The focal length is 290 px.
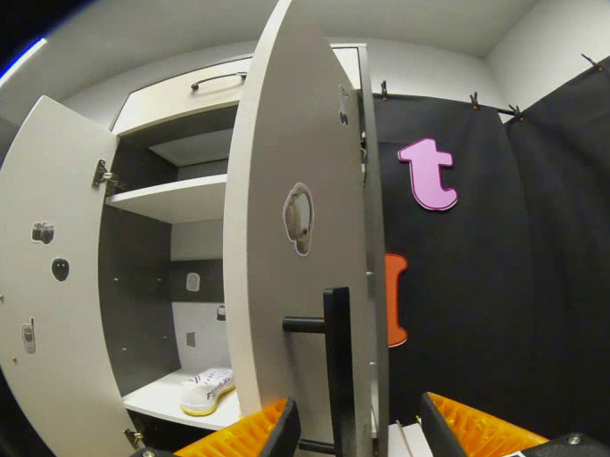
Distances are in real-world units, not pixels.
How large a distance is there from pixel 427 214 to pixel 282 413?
2.309 ft

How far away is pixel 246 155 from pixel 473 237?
0.73 meters

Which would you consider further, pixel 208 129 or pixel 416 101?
pixel 416 101

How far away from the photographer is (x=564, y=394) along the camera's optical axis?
41.4 centimetres

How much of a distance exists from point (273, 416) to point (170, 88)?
627 mm

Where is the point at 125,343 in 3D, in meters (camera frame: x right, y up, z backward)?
(-0.390, -0.247, -0.465)

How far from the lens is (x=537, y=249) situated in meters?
0.65

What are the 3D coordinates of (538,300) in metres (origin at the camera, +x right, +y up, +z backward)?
(0.685, -0.222, -0.610)

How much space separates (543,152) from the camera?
0.65 meters

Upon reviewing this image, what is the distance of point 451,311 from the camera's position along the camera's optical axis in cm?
63.8

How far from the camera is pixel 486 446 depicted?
5.8 cm

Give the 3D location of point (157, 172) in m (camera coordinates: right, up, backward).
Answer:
(-0.375, 0.170, -0.642)

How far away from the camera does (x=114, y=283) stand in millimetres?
475

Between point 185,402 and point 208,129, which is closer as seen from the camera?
point 185,402

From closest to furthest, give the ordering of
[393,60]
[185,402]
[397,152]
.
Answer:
[185,402] < [397,152] < [393,60]

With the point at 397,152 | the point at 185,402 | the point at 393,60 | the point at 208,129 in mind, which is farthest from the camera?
the point at 393,60

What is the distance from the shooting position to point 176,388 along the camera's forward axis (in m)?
0.50

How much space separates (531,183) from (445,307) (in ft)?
1.81

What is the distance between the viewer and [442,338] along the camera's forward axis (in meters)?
0.62

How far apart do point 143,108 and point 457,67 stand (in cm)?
138.7

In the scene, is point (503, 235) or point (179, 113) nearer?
point (179, 113)

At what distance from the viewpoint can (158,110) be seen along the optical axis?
467mm

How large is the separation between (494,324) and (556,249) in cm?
32.1
